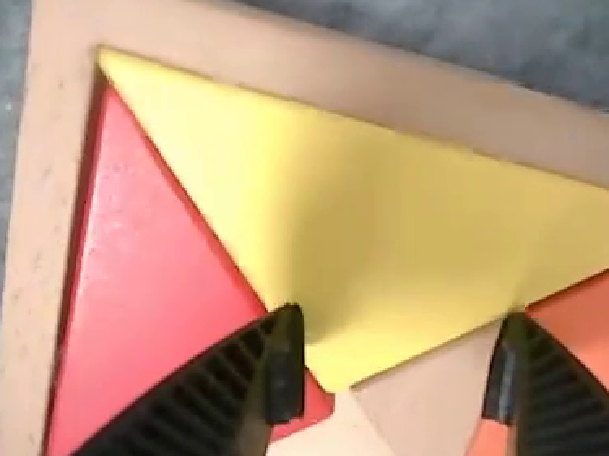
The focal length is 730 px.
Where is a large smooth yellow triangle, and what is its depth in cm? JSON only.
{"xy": [405, 239], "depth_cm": 12.1}
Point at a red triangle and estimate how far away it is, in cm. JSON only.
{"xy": [159, 291], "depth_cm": 12.6}
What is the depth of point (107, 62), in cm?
10.9
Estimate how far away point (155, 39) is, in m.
0.108
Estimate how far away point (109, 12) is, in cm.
10.7
